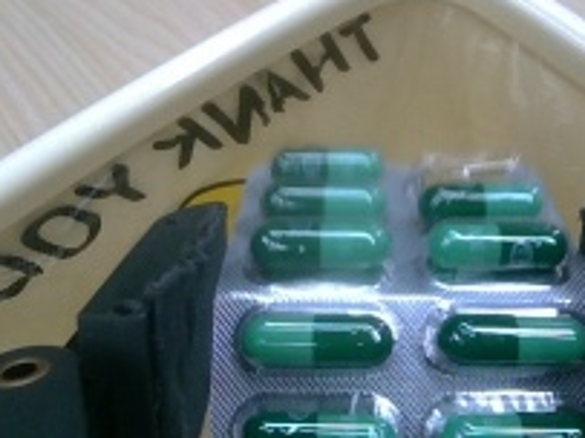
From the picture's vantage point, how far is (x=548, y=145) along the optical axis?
149mm

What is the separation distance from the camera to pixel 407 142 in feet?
0.633

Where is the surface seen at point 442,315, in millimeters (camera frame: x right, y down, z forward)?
(19, 12, 78)

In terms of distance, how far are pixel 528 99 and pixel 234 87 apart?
0.070m

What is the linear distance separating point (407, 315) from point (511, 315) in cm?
1.3

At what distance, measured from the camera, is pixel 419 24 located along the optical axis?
156 millimetres

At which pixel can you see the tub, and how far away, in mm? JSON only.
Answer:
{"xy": [168, 99], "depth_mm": 132}

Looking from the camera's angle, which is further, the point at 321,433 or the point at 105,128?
the point at 105,128

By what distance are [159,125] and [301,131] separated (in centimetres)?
4.5

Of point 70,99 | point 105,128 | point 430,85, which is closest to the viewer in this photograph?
point 105,128

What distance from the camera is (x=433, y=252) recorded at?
83 mm

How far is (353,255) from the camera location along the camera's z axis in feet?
0.272

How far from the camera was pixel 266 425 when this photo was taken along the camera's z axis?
7.7 centimetres

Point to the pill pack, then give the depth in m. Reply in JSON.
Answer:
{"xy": [407, 335], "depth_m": 0.079}

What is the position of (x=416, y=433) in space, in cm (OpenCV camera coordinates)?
(1.5, 2.7, 7.7)

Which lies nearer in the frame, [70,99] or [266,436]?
[266,436]

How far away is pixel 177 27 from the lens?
0.353 meters

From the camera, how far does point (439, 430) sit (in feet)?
0.247
